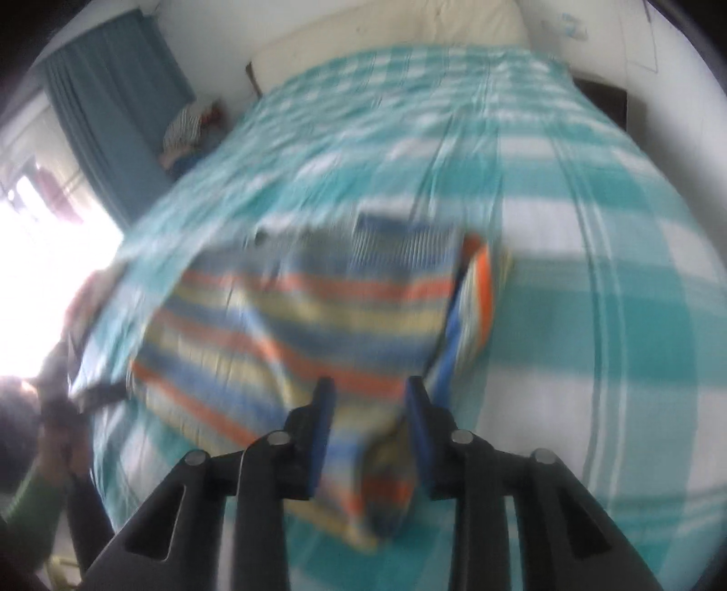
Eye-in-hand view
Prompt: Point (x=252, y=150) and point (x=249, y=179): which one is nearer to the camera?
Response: Point (x=249, y=179).

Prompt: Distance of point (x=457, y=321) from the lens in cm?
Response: 16.4 cm.

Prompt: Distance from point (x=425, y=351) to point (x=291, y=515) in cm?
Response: 13.1 cm.

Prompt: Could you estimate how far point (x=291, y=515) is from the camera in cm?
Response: 12.9 cm.

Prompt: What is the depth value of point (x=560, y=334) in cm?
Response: 14.0 cm.

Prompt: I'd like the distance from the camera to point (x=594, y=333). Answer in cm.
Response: 13.1 cm.

